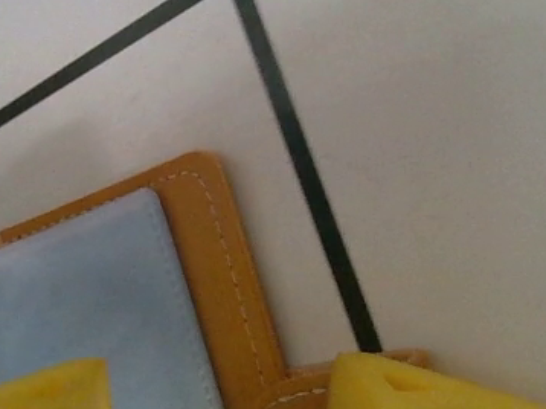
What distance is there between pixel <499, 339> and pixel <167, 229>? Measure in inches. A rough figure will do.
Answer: roughly 2 in
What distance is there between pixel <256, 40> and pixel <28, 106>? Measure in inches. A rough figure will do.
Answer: roughly 2 in
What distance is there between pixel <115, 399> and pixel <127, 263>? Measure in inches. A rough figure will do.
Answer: roughly 1 in
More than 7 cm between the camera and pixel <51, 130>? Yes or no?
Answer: yes
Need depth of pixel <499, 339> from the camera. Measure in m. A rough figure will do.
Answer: roughly 0.09 m
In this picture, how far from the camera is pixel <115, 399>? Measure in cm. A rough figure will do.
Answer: roughly 12 cm
